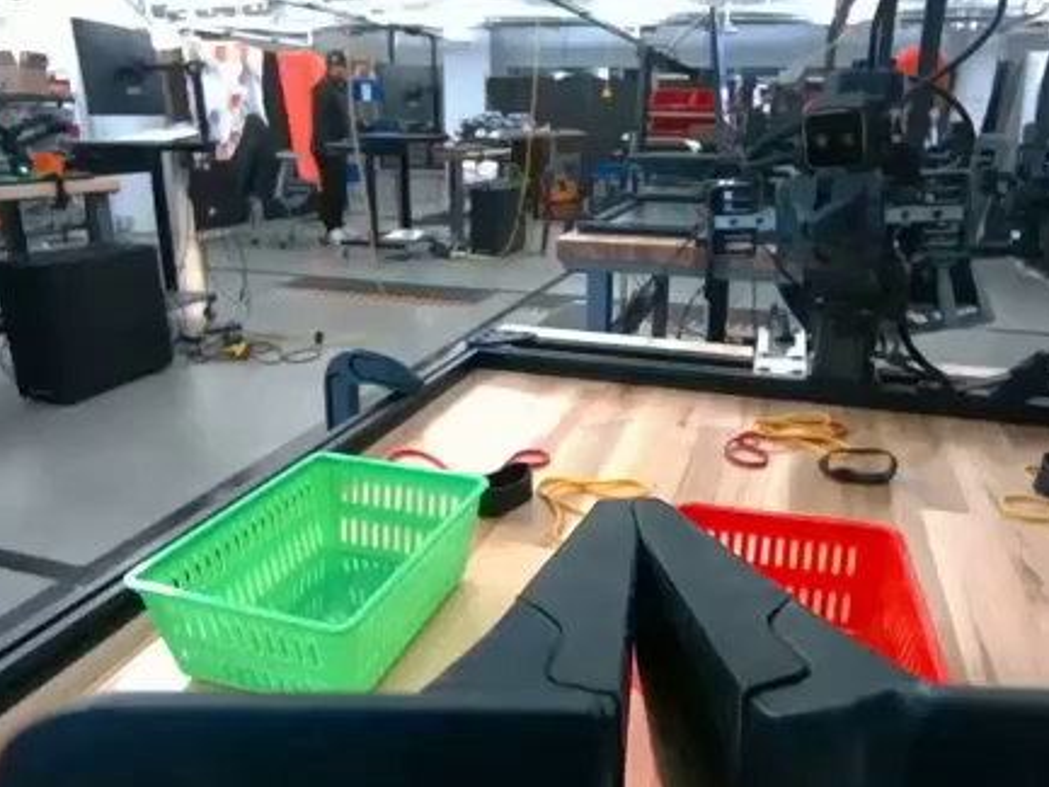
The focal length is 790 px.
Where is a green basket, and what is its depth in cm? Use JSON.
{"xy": [294, 592], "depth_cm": 42.5}
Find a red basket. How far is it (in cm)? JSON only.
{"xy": [837, 560], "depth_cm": 39.7}
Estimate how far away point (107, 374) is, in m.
3.349
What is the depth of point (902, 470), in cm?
59.4
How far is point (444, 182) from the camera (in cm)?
564.2
